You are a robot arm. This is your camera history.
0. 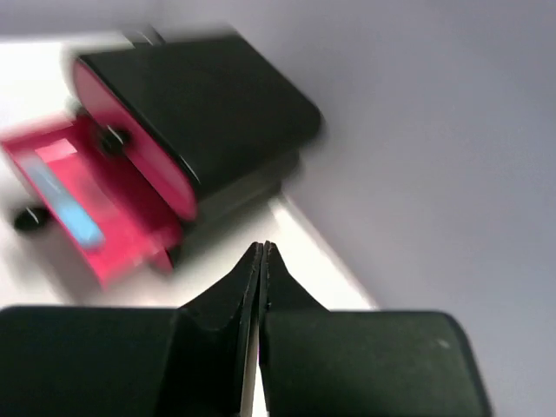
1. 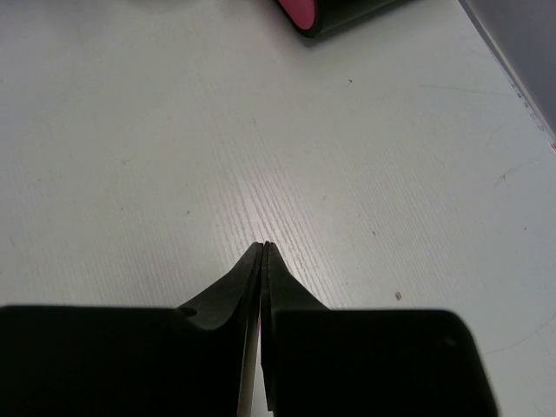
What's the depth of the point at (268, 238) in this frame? The camera is 0.281 meters from the point at (268, 238).
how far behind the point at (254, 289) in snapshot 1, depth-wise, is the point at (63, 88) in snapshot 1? Around 0.202 meters, I think.
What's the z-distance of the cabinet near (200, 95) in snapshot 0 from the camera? It's 0.313 meters away.
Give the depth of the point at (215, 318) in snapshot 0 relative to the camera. Estimated at 0.071 meters.
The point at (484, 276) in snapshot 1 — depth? About 0.292 meters.
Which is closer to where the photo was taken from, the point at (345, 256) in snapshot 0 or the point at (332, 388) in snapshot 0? It's the point at (332, 388) in snapshot 0.
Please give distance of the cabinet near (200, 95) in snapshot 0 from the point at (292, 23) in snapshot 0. Roughly 0.197 meters in a straight line.
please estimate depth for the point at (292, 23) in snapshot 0 Roughly 0.429 meters from the viewpoint.
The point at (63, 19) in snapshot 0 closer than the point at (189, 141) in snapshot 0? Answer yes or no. no
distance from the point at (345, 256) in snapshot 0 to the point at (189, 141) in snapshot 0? I get 0.320 meters.
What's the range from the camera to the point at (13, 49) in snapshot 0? Depth: 0.498 meters.
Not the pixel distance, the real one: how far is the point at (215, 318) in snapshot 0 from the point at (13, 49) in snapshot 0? approx 0.628 meters
